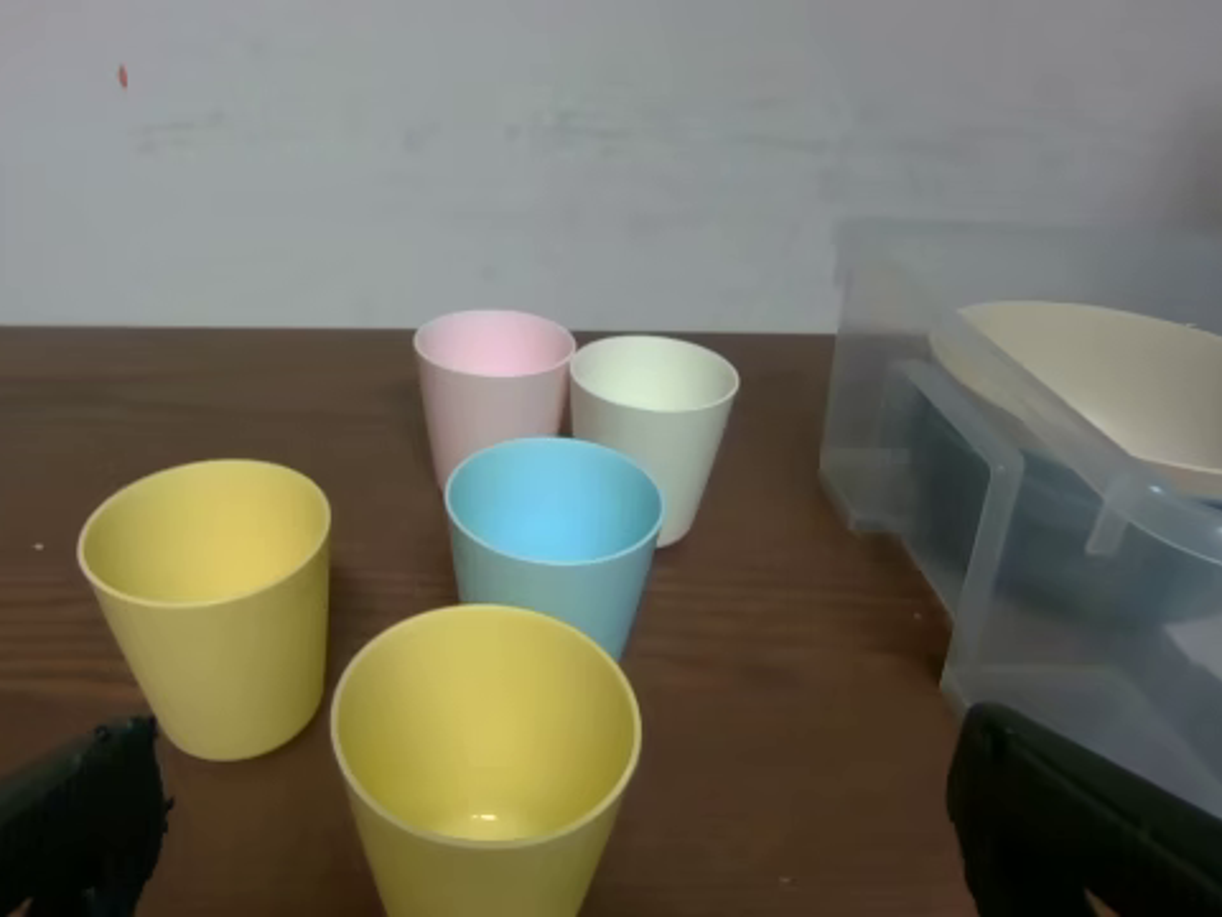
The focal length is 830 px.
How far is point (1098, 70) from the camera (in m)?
0.528
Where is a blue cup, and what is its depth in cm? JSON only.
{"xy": [553, 533], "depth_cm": 32.7}
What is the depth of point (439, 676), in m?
0.240
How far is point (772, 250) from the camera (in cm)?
58.2
